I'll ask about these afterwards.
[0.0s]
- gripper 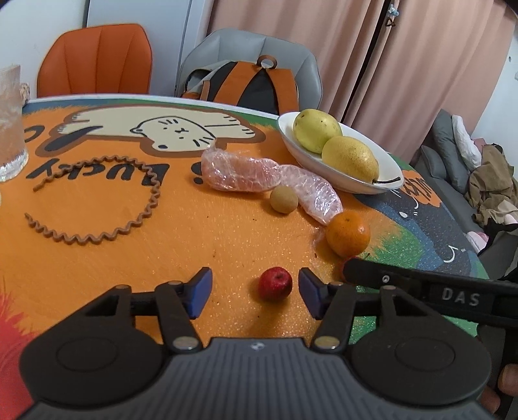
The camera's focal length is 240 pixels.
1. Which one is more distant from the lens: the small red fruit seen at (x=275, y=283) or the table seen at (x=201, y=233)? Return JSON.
{"result": "table"}
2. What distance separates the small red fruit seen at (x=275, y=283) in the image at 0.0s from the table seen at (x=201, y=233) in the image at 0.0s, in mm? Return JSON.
{"result_mm": 77}
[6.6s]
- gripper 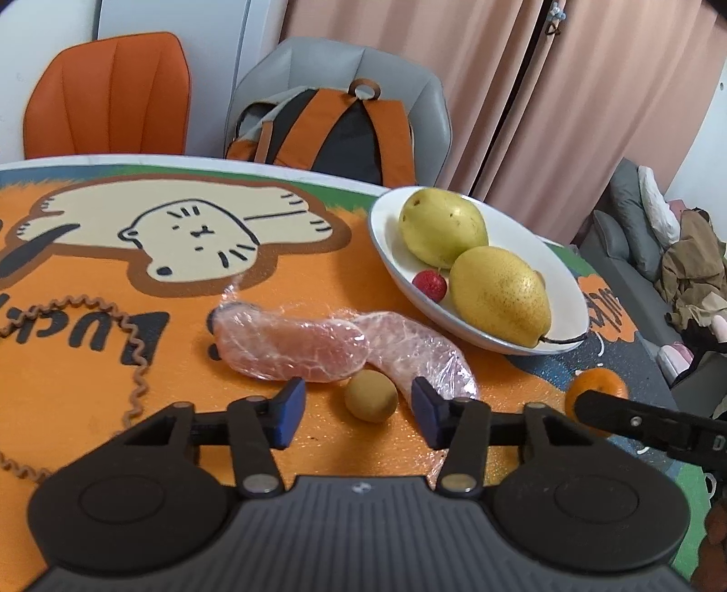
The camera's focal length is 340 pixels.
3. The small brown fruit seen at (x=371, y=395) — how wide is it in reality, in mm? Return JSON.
{"result_mm": 29}
